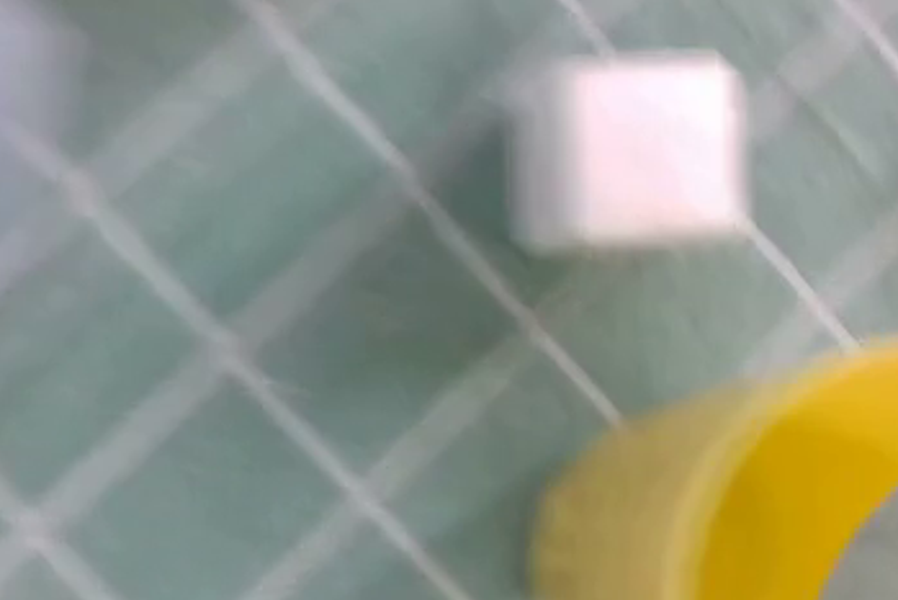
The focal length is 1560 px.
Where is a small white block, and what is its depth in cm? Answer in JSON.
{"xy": [629, 155], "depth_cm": 30.3}
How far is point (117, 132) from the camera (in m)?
0.31
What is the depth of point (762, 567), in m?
0.31
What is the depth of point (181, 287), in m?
0.31
